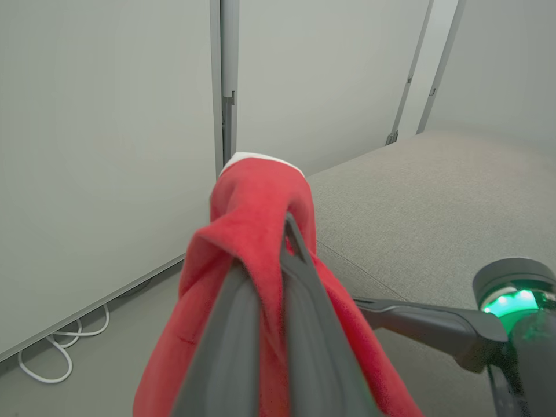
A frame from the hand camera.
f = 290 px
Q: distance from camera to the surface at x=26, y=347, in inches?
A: 24.9 inches
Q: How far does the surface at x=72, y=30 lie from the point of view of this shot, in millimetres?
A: 421 millimetres
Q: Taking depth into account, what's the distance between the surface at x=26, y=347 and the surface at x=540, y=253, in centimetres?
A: 105.5 centimetres
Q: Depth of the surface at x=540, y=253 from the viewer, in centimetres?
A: 45.2 centimetres
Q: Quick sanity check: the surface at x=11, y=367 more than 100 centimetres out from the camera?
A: no
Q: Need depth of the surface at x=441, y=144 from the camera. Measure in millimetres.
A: 896 millimetres
